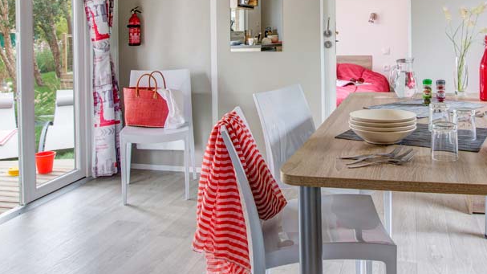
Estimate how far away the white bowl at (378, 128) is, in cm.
152.6
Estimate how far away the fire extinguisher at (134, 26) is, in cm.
405.1
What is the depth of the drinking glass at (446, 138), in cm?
133.8
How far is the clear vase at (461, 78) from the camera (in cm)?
247.3
